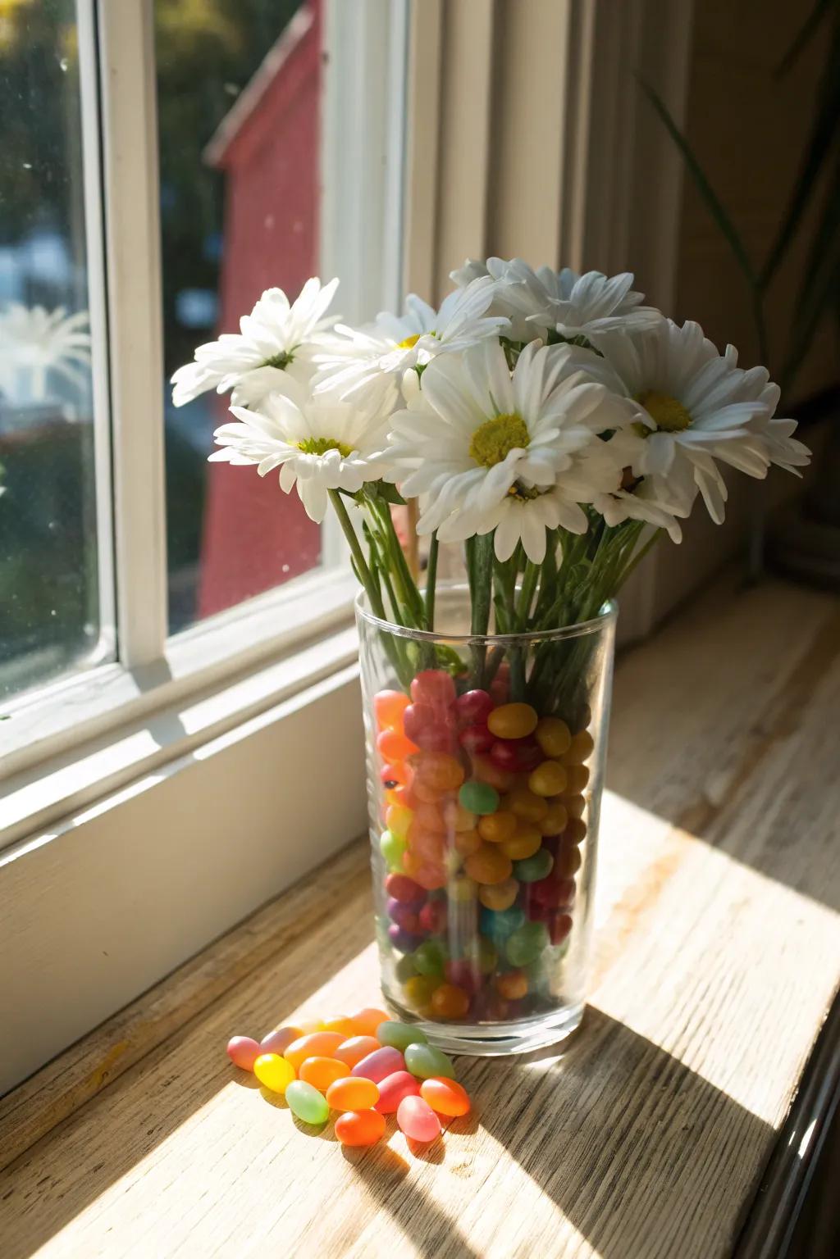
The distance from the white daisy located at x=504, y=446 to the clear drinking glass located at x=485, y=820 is 13.9 cm.
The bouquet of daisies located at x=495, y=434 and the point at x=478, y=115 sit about 32.9 cm from each other.
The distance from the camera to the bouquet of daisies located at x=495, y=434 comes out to 57.8 cm.
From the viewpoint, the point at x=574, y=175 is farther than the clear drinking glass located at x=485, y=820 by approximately 23.9 cm.
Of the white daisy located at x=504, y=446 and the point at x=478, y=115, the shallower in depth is the white daisy located at x=504, y=446.
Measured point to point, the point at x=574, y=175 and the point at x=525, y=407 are 34.1 cm apart.
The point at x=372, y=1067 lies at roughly 66.2 cm from the camera.
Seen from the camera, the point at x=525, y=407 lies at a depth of 57.8 cm.
